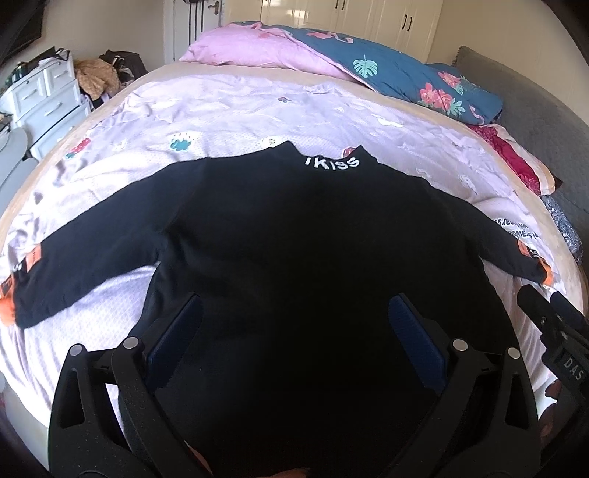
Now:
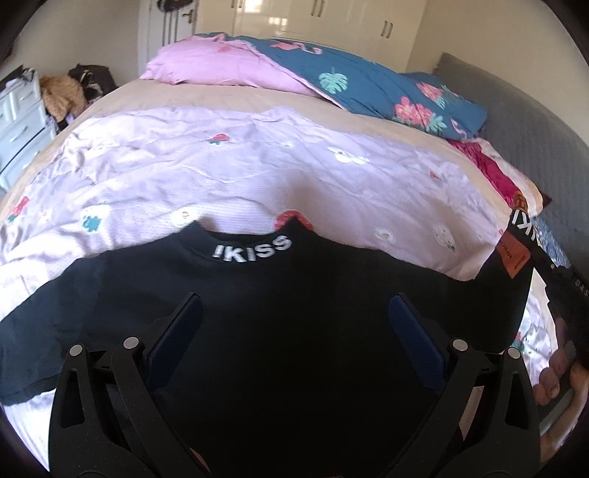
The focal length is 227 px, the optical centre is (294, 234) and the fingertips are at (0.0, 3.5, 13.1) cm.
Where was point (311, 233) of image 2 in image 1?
[373, 159]
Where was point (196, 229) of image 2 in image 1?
[288, 146]
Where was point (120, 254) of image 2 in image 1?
[220, 159]
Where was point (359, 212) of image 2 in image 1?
[402, 156]
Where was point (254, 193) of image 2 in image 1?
[323, 134]
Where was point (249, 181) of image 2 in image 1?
[317, 127]
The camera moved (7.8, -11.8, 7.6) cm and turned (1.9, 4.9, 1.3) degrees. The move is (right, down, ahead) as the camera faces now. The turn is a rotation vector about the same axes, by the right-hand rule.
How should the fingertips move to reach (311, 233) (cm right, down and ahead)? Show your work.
Same point in image 1: (373, 159)
Lens distortion: too large to triangulate
Depth ≈ 29.0 cm
Right of the camera = (x − centre x) × depth / focal length = (311 − 294) × 29.0 / 227 = 2.2 cm
Down from the camera = (y − centre y) × depth / focal length = (233 − 234) × 29.0 / 227 = -0.1 cm
Offset = (right, down, depth) − fingertips = (2.2, -0.1, 29.0) − (0.0, 3.5, 13.1) = (2.2, -3.6, 15.9) cm
Between the fingers? no
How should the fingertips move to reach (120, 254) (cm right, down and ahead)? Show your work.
Same point in image 1: (220, 159)
Lens distortion: too large to triangulate
Depth ≈ 21.5 cm
Right of the camera ≈ -21.0 cm
Down from the camera ≈ 2.5 cm
Offset = (right, down, depth) − fingertips = (-21.0, 2.5, 21.5) − (0.0, 3.5, 13.1) = (-21.0, -1.0, 8.4) cm
Between the fingers? no
